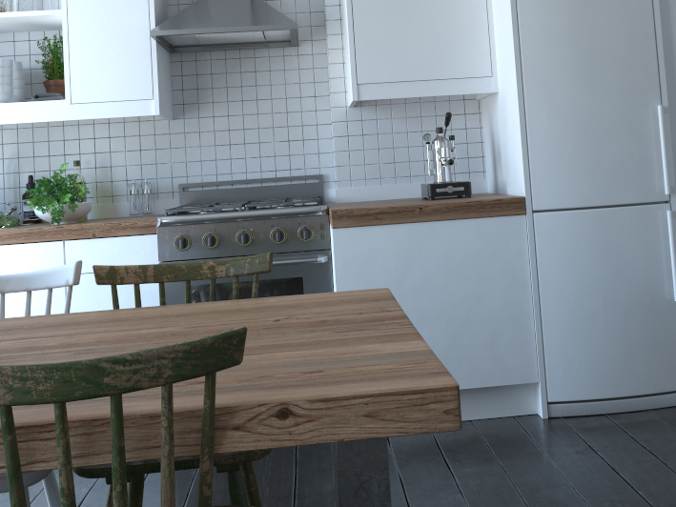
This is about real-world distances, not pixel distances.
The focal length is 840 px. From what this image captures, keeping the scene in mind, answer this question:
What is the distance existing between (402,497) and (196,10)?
87.9 inches

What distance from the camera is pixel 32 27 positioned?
3.92 m

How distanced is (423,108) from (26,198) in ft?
6.30

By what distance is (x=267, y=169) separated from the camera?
4137 millimetres

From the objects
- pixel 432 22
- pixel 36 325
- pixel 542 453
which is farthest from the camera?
pixel 432 22

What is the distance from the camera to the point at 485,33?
11.8 ft

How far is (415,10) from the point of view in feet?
11.7

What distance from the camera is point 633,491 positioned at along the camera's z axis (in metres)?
2.66

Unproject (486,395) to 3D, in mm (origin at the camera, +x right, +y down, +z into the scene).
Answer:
(600, 565, 3490)

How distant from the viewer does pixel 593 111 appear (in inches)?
130

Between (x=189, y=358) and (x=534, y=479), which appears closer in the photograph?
(x=189, y=358)

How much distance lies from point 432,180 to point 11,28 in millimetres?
2116

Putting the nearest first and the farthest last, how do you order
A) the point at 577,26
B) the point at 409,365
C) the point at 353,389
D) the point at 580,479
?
1. the point at 353,389
2. the point at 409,365
3. the point at 580,479
4. the point at 577,26

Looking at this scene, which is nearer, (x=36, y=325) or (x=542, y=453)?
(x=36, y=325)

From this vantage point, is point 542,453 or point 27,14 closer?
point 542,453

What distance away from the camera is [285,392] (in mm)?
1254

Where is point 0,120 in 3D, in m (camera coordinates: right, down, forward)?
(-1.47, -0.58, 3.70)

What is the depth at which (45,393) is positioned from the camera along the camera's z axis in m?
1.11

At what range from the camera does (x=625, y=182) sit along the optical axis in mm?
3338

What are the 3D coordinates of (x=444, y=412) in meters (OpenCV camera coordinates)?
(0.15, 0.22, 1.22)

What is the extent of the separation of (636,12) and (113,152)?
2497mm

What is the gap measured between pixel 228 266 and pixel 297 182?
1.90 meters

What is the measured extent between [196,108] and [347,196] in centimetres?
86
